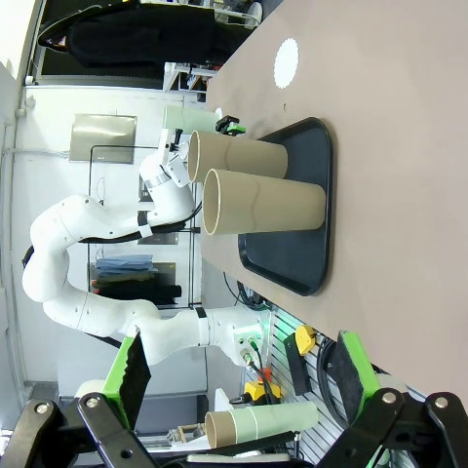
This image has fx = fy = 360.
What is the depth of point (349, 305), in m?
0.430
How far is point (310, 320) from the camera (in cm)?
51.8
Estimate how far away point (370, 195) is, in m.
0.392
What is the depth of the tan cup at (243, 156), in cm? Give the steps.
True size ~ 16.7 cm
Edge pixels: (188, 156), (287, 156)
Size in pixels = 287 - 188 = 99 px
Depth = focal length * true size / size in pixels = 360 * 16.7 / 99 = 60.7 cm
